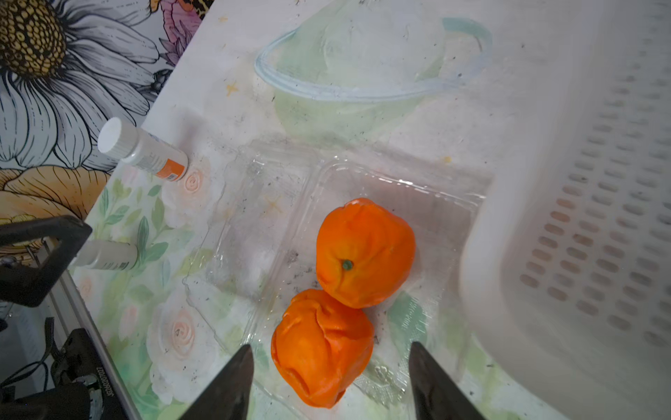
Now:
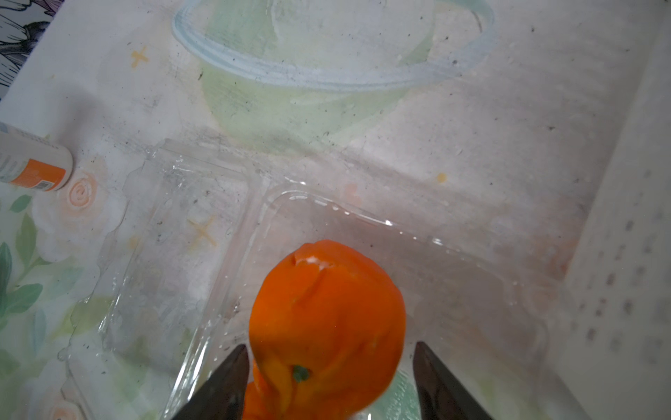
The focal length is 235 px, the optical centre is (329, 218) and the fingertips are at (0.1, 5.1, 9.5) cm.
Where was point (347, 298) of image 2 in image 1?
[374, 219]
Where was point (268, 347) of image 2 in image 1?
[327, 249]
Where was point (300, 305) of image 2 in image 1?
[348, 225]
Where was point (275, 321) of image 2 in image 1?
[332, 235]
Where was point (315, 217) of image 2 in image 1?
[352, 189]
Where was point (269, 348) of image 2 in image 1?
[328, 250]
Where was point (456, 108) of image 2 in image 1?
[460, 109]
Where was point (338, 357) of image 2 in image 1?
[368, 252]
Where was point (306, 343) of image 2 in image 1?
[351, 245]
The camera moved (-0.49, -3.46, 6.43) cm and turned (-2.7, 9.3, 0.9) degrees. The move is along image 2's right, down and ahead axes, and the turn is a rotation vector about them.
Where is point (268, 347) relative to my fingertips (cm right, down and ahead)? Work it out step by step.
In image 1: (327, 249)
Lens distortion: small
Corrected for the turn = (327, 249) rotated by (2.7, -9.3, -0.9) degrees = (289, 238)
Parallax in y = 238 - 347 = -109 px
Pixels from centre = 238 - 218 = 20 px
Depth = (focal length * move down - pixels from centre * move ahead) / parallax = (235 * (-3.46) - 20 * 6.43) / (-109) = (-813.1 - 128.6) / (-109) = -941.7 / (-109) = 8.6 cm
Right of the camera ~ -2.2 cm
Down from the camera ~ 4.4 cm
Offset = (right, down, depth) - fingertips = (-2.2, 4.4, 8.6) - (0.1, 5.1, 9.5) = (-2.3, -0.7, -0.9) cm
Between the fingers? maybe
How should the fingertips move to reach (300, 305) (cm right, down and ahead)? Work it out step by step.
In image 1: (348, 225)
Lens distortion: small
Corrected for the turn = (348, 225) rotated by (2.7, -9.3, -0.9) degrees = (310, 214)
Parallax in y = 214 - 305 = -91 px
Pixels from centre = 214 - 218 = -4 px
Depth = (focal length * move down - pixels from centre * move ahead) / parallax = (235 * (-3.46) - (-4) * 6.43) / (-91) = (-813.1 - (-25.72)) / (-91) = -787.38 / (-91) = 8.7 cm
Right of the camera ~ -1.0 cm
Down from the camera ~ 3.0 cm
Offset = (right, down, depth) - fingertips = (-1.0, 3.0, 8.7) - (0.1, 5.1, 9.5) = (-1.1, -2.1, -0.8) cm
Between the fingers? no
